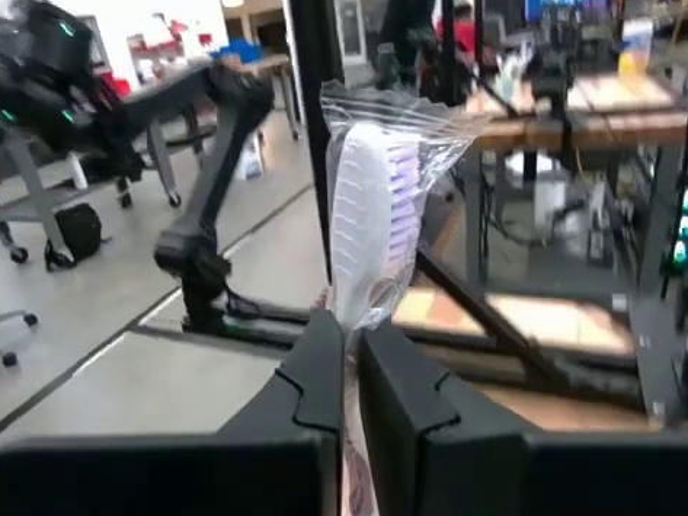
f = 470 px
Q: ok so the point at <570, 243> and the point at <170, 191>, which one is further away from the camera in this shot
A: point at <170, 191>
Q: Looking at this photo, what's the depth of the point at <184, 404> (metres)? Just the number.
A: 1.78
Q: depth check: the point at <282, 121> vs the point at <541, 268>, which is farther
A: point at <282, 121>
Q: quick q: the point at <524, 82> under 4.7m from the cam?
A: Yep
